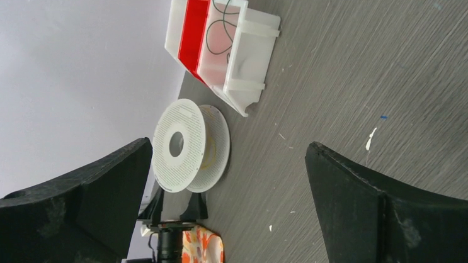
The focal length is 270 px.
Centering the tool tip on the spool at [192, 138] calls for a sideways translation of 7.9 centimeters to the left.
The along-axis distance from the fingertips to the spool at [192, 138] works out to 23.8 centimeters.
